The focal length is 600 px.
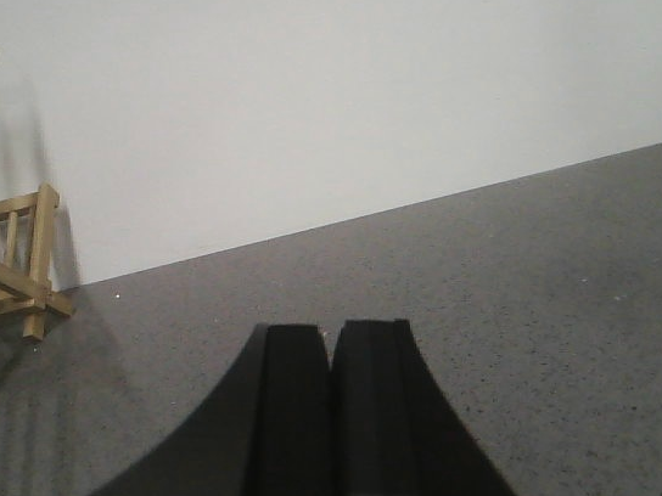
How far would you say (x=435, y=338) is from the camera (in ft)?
1.316

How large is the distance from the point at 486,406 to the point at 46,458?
10.34 inches

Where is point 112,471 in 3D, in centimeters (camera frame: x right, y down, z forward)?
(-12.3, 12.5, 35.1)

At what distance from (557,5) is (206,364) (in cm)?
51.0

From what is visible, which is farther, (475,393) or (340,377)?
(475,393)

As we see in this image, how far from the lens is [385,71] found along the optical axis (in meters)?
0.641

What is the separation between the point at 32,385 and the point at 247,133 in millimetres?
324

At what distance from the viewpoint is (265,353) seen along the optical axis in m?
0.104

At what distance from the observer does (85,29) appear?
614 millimetres

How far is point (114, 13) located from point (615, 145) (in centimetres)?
56.1

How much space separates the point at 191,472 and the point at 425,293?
403 mm

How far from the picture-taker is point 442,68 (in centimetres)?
64.4

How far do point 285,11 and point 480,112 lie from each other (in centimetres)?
23.7

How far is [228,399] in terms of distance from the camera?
9.0cm

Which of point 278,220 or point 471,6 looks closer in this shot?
point 471,6

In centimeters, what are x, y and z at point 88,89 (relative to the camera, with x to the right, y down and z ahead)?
(-25.7, -16.8, 63.3)

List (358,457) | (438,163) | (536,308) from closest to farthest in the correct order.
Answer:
(358,457) < (536,308) < (438,163)

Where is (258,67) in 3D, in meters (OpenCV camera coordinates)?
(-0.077, -0.193, 0.634)

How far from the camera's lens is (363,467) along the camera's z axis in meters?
0.077

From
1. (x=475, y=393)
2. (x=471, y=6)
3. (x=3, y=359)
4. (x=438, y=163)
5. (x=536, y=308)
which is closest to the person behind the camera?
(x=475, y=393)

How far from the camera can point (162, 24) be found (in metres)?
0.617

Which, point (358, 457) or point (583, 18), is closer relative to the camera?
point (358, 457)

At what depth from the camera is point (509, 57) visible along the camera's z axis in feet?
2.113
